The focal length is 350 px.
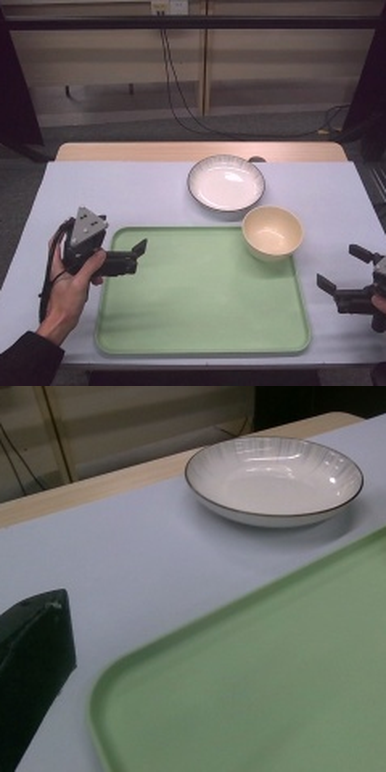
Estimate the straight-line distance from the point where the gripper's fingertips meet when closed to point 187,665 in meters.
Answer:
0.12

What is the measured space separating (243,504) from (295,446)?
0.12m

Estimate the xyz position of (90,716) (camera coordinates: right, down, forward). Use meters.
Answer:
(-0.055, 0.074, 0.189)

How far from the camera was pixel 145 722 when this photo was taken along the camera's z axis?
196 mm

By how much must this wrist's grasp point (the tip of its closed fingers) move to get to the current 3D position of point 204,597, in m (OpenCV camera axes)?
(-0.003, 0.007, 0.160)

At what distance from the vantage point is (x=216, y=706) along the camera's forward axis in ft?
0.66

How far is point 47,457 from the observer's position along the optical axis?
4.441 ft

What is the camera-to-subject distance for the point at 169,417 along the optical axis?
1.47m

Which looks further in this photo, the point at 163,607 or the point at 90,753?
the point at 163,607

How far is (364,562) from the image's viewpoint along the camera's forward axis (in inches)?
11.39

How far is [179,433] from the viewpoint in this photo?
5.054ft

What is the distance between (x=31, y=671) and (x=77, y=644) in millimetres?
180

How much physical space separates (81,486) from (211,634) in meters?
0.32

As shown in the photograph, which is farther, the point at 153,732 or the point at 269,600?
the point at 269,600

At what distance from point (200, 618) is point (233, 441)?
26.7cm

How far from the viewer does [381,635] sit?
23.4cm

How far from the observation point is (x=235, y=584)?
0.28 m

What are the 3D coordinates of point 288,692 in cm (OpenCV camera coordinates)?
(5.7, 6.8, 20.6)

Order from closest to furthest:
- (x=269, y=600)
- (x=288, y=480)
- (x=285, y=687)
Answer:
(x=285, y=687) → (x=269, y=600) → (x=288, y=480)

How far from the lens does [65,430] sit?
4.406 ft

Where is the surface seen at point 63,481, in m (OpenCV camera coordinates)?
(-0.529, -0.398, 1.439)

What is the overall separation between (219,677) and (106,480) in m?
0.34

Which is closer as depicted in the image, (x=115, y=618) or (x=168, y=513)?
(x=115, y=618)

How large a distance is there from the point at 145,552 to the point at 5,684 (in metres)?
0.26

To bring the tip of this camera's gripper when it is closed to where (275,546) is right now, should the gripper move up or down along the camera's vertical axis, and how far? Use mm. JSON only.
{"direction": "up", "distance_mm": 38}

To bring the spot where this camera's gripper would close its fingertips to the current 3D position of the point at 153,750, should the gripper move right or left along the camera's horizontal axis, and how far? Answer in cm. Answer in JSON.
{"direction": "left", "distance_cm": 3.3}

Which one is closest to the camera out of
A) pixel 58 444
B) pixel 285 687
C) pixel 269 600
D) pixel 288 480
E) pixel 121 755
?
pixel 121 755
